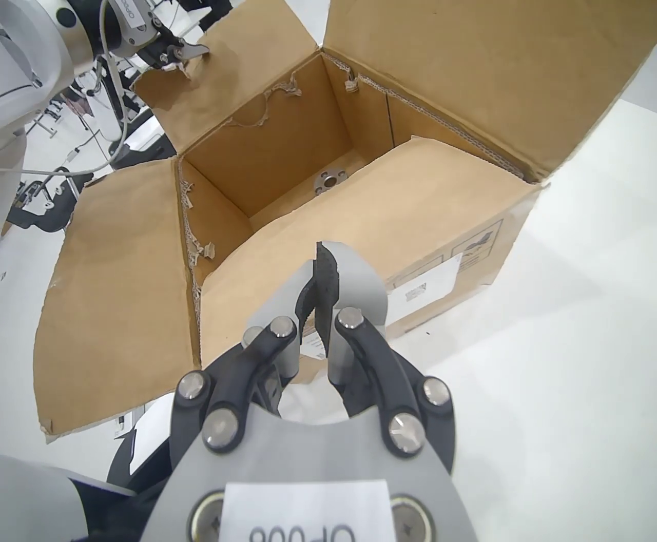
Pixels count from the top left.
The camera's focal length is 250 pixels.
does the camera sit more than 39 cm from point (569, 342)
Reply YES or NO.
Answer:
NO
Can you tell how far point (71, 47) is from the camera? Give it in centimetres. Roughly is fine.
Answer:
The depth is 19 cm.
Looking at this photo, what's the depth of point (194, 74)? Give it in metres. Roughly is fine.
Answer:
Roughly 0.31 m from the viewpoint.
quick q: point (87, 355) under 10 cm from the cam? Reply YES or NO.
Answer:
NO
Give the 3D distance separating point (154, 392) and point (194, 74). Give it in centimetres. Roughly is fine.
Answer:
roughly 37 cm
